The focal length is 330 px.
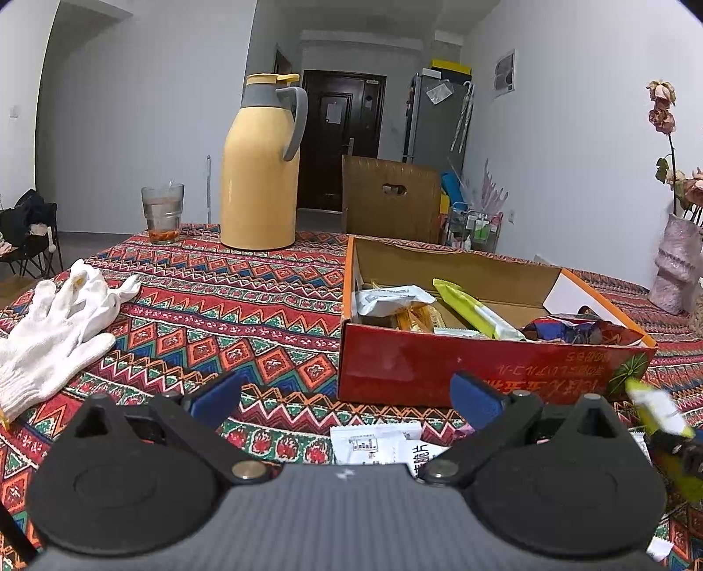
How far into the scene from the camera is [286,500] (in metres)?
0.05

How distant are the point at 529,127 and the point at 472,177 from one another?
989mm

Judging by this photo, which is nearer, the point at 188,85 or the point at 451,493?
the point at 451,493

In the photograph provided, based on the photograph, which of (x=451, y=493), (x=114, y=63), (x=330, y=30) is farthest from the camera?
(x=330, y=30)

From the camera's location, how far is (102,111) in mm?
2161

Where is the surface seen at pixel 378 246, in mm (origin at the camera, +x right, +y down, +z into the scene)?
(40, -60, 416)

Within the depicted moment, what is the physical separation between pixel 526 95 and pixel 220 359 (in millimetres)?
2162

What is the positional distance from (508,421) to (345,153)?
4.84 m

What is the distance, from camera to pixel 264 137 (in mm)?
472

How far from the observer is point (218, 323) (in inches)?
12.63

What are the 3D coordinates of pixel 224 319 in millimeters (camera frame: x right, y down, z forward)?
(-129, 27, 330)

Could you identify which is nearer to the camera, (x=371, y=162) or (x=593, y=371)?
(x=593, y=371)

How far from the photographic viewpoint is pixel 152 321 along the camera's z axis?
1.000 feet

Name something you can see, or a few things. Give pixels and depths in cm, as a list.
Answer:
- tablecloth (264, 316): 34.2 cm

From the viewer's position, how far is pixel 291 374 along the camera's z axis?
0.27 metres

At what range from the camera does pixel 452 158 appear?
278.6 cm

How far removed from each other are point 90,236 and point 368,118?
12.848 ft

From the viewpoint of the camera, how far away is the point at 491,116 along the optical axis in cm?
210.1
